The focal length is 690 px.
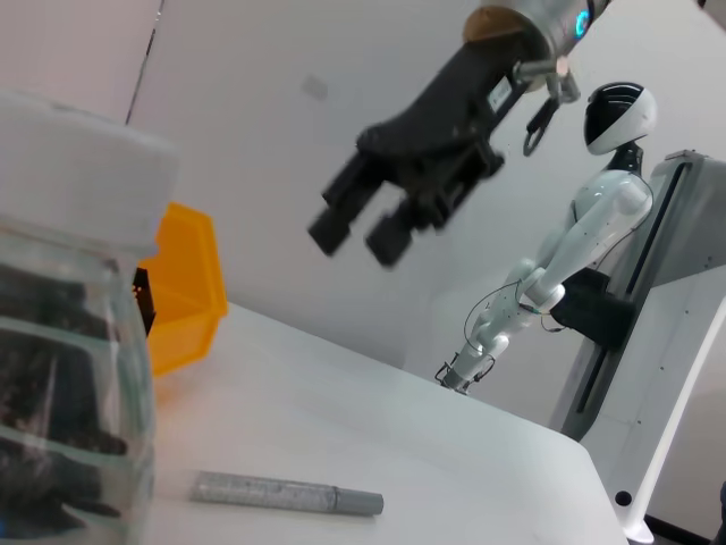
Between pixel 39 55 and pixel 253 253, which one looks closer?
pixel 39 55

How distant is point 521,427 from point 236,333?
29.4 centimetres

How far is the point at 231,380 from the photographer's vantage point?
536 mm

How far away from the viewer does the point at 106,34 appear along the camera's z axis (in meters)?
0.72

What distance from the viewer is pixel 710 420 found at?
2.64 metres

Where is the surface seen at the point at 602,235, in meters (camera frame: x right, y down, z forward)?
(0.641, -0.103, 1.804)

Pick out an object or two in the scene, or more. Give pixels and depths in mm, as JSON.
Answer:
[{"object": "knife", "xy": [285, 494], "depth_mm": 377}, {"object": "bottle", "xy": [68, 342], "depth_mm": 112}]

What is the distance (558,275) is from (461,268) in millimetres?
718

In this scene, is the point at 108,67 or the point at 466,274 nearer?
the point at 108,67

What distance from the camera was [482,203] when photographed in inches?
98.14

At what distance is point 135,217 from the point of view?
4.34 inches

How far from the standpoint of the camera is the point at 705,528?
2.66m

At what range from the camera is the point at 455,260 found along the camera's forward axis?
2533 mm

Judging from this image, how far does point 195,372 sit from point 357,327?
11.74 inches

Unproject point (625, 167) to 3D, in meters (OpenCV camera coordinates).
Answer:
(0.748, -0.299, 1.929)

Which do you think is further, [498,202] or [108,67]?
[498,202]

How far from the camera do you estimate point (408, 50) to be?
76.2 cm

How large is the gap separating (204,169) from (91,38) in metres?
0.18
